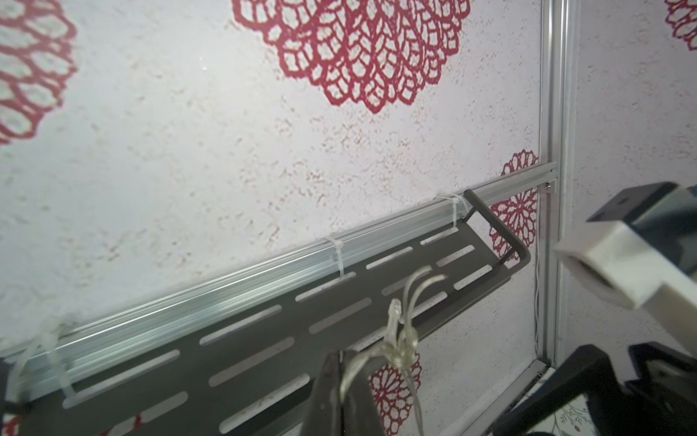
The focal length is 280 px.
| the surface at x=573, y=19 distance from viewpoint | 48.2 cm. |
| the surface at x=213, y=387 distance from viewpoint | 22.0 cm. |
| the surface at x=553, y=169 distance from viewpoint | 53.5 cm. |
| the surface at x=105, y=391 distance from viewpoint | 20.6 cm. |
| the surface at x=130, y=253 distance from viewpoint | 23.7 cm. |
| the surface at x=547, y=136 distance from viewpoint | 54.0 cm. |
